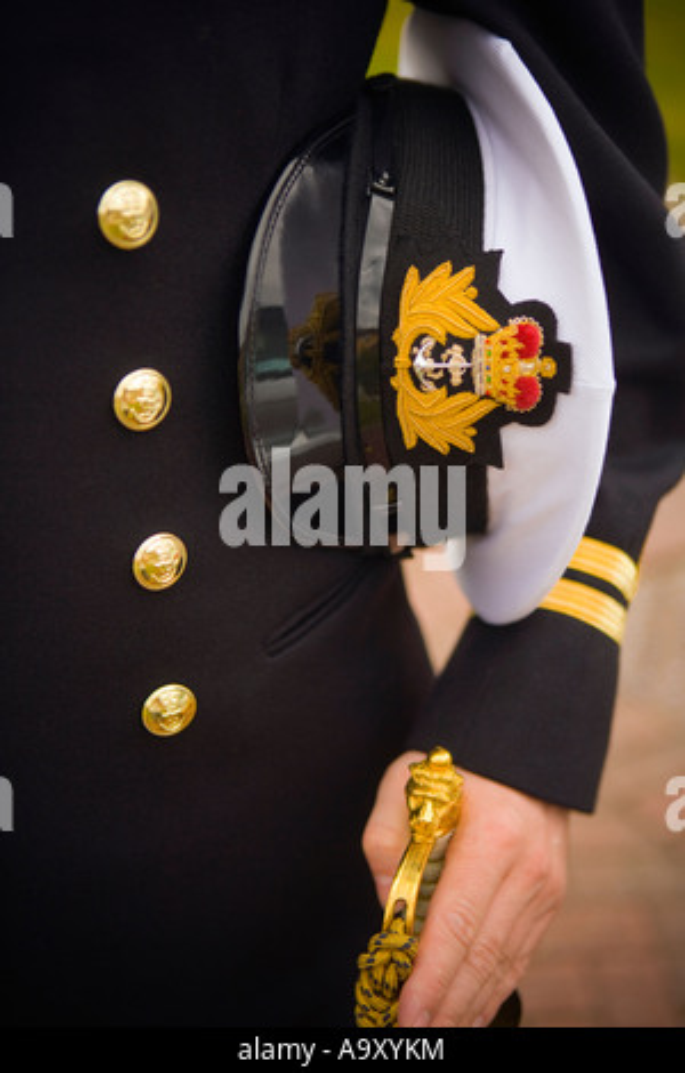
The distance from the camera to the gold sword hilt at x=416, y=896 is 495 mm.
To grasp the gold sword hilt at x=416, y=896, the gripper must open about 59 mm.
